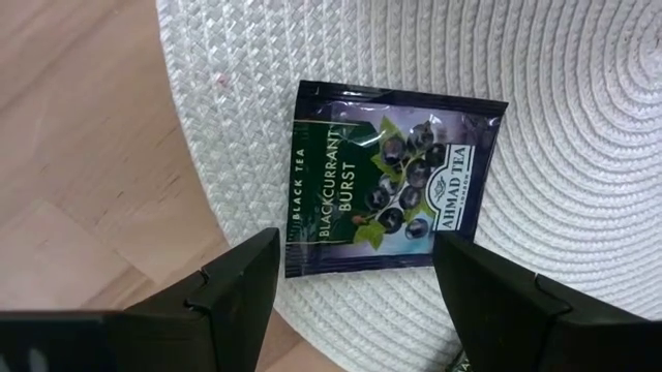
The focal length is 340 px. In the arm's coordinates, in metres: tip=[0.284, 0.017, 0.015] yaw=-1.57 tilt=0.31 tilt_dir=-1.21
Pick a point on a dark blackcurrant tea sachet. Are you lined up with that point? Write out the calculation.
Dark blackcurrant tea sachet: at (388, 186)
Going straight down, the gripper lands at: (356, 239)
Gap right in the picture ≈ 0.011 m
Gap up in the picture ≈ 0.018 m
Picture right, in the arm's axes = (cos(yaw), sin(yaw)) = (cos(-1.57), sin(-1.57)) = (0.001, -1.000)
Picture up, in the arm's axes = (-sin(yaw), cos(yaw)) = (1.000, 0.001)
Move = gap right × picture right + gap up × picture up = 0.011 × (0.001, -1.000) + 0.018 × (1.000, 0.001) = (0.018, -0.011) m
New position = tip + move = (0.284, 0.017) + (0.018, -0.011) = (0.302, 0.006) m
Length of the move = √(0.018² + (-0.011)²) = 0.021 m
Lined up (within 0.02 m)? 0.021 ≥ 0.02, so no
